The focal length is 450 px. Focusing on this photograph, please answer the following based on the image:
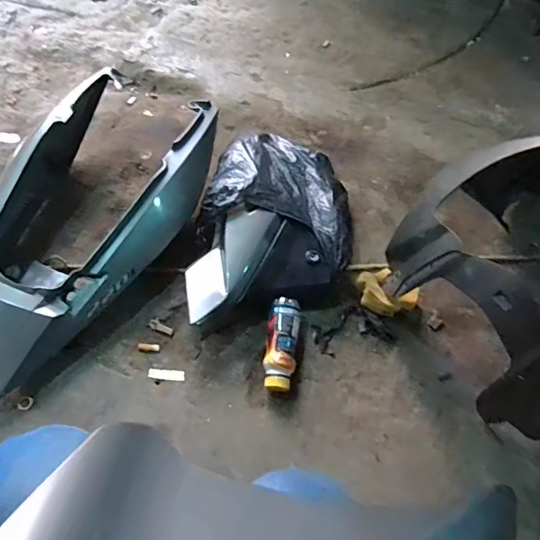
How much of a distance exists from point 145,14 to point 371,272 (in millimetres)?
959

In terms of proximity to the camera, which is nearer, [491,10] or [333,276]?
[333,276]

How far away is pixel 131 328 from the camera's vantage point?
0.746m

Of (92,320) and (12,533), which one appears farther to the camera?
(92,320)

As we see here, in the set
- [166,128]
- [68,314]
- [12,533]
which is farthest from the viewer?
[166,128]

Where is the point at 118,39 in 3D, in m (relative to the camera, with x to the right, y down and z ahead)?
(-0.396, -0.601, 1.103)

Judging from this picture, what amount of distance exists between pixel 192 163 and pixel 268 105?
0.350 m

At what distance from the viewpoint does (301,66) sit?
1.130 metres

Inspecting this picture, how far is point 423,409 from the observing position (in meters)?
0.750

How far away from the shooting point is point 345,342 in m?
0.791

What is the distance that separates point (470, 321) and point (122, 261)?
62.8 cm

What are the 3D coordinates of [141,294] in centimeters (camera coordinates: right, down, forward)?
(-22.0, 4.0, 76.0)

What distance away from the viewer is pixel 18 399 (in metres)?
0.663

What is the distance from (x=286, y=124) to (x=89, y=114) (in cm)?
44.3

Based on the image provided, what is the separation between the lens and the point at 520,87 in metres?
1.171

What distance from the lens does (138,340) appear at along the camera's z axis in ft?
2.438

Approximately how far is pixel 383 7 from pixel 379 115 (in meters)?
0.502

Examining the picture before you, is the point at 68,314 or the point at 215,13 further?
the point at 215,13

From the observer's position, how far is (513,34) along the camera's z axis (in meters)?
1.281

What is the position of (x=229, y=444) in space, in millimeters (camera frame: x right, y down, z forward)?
(-61, 254, 682)

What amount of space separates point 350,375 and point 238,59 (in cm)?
82.6

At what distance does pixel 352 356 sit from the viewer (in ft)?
2.562

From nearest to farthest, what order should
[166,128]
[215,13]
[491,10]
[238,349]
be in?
[238,349] → [166,128] → [215,13] → [491,10]
